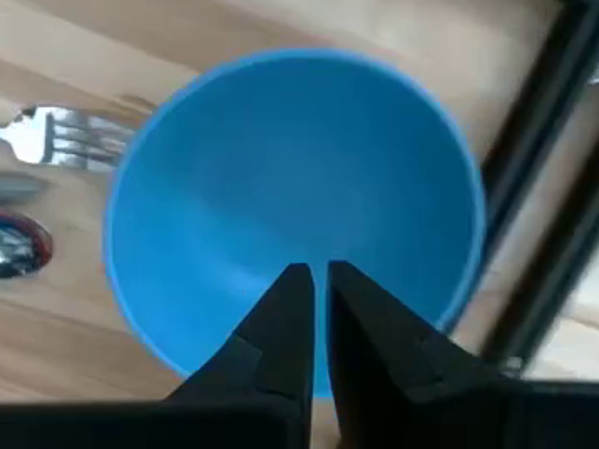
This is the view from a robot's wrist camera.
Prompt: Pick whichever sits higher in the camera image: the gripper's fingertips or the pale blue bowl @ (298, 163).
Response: The pale blue bowl @ (298, 163)

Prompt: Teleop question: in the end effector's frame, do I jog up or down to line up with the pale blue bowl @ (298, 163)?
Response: Down

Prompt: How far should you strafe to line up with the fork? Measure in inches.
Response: Left 4.3 inches

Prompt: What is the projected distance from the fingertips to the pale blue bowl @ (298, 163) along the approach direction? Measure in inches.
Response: 6.3 inches

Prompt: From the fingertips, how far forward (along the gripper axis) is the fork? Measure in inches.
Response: 6.1 inches

